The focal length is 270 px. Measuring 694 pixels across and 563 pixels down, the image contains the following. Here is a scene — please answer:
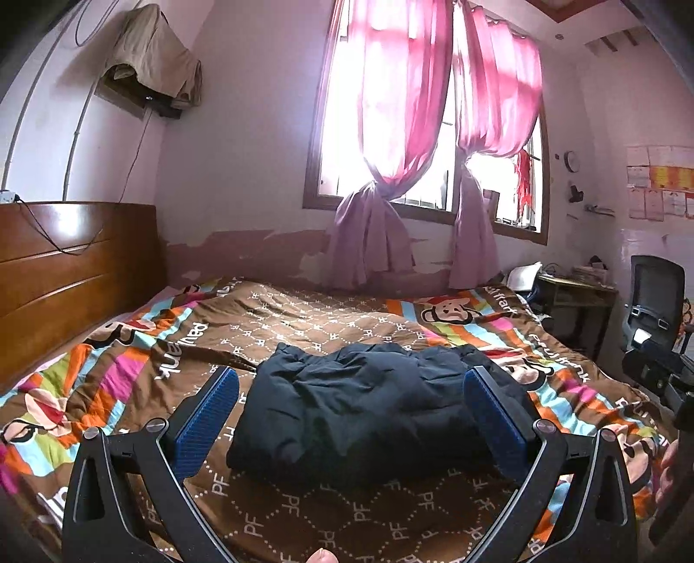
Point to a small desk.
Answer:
(577,299)

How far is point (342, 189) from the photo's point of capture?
137.2 centimetres

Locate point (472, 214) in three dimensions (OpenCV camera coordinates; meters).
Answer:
(0.737, -0.457, 1.411)

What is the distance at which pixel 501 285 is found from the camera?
136.8cm

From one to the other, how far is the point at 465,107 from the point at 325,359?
1.66 metres

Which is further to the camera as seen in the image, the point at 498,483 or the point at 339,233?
the point at 339,233

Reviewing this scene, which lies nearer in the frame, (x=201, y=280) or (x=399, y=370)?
(x=399, y=370)

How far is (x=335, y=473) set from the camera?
0.30m

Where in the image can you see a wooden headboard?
(65, 269)

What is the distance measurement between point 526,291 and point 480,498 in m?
1.41

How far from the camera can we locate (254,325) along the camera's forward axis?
2.577 ft

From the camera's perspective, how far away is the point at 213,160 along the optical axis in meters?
1.20

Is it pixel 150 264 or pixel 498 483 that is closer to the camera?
pixel 498 483

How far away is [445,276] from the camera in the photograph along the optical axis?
4.987 ft

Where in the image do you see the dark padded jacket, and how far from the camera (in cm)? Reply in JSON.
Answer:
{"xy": [369, 403], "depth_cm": 37.1}

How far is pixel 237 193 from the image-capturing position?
4.167ft

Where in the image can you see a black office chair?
(655, 299)

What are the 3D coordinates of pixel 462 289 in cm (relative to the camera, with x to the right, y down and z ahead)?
(67.7, -1.2, 148.2)

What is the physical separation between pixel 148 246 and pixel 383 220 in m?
1.26

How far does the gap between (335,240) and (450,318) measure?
2.250 feet

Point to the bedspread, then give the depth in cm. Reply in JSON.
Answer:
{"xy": [304, 321], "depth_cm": 87.9}

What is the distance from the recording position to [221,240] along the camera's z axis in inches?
51.81
